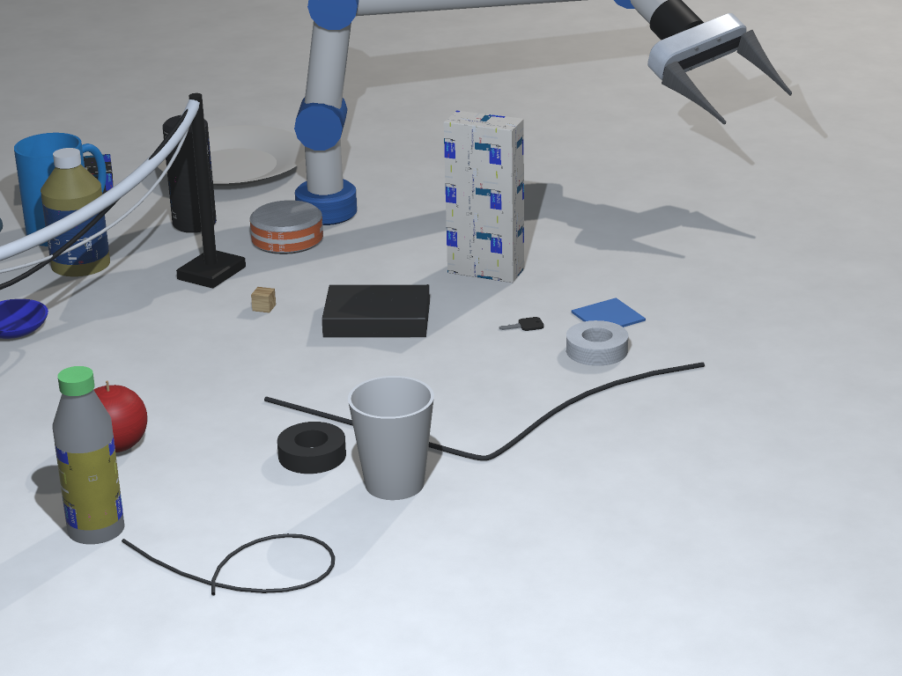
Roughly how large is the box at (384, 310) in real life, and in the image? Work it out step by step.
True size ≈ 11.2 cm
Edges: (323, 310), (428, 310)
Size in the image = 428 - 323 = 105 px
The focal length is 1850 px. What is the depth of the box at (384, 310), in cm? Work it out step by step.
Distance from the camera = focal length * true size / size in the image = 1850 * 11.2 / 105 = 197.3 cm
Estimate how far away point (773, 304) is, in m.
2.014
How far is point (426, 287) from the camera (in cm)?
201.9
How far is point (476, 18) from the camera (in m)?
2.913
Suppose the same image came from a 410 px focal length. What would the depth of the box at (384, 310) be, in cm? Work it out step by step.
Distance from the camera = focal length * true size / size in the image = 410 * 11.2 / 105 = 43.7 cm
